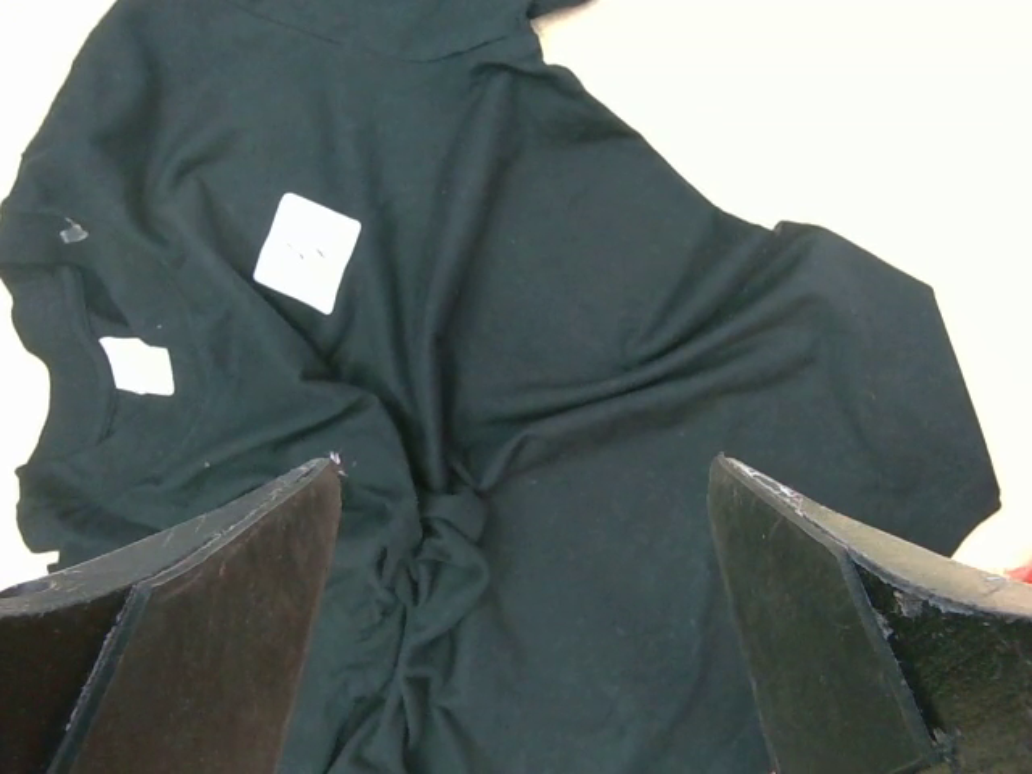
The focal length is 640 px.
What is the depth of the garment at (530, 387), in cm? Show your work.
Real size ≈ 48.6 cm
Edges: (50, 387), (965, 387)
Size in pixels = 965 − 50 = 915 px
Distance = focal length × real size ÷ size in pixels = 640 × 48.6 ÷ 915 = 34.0 cm
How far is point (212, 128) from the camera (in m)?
0.32
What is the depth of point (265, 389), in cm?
31.7
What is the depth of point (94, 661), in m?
0.07
